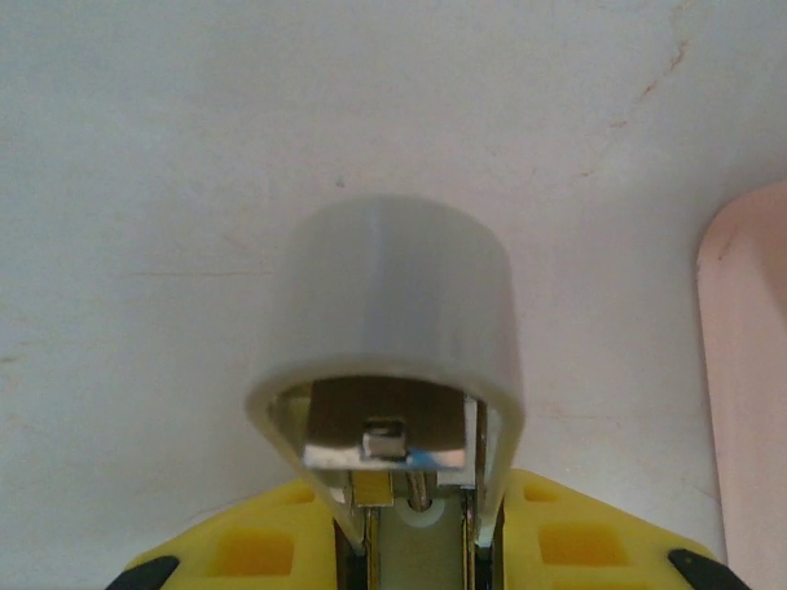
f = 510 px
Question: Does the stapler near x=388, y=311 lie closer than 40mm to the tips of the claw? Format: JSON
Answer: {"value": false}

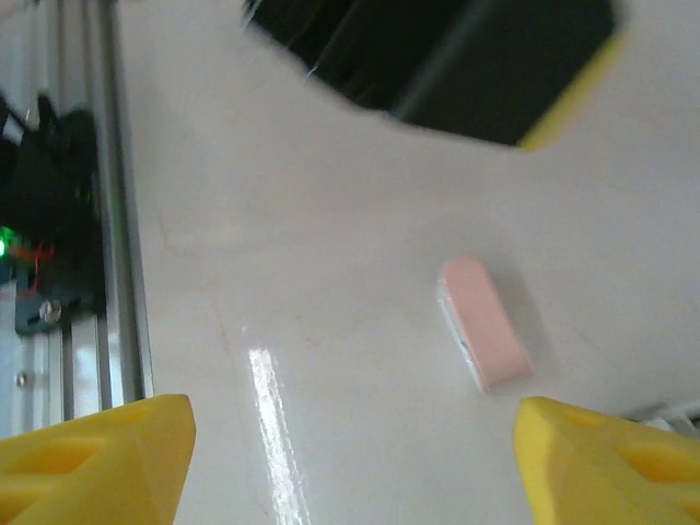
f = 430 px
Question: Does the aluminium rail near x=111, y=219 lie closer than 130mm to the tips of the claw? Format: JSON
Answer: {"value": false}

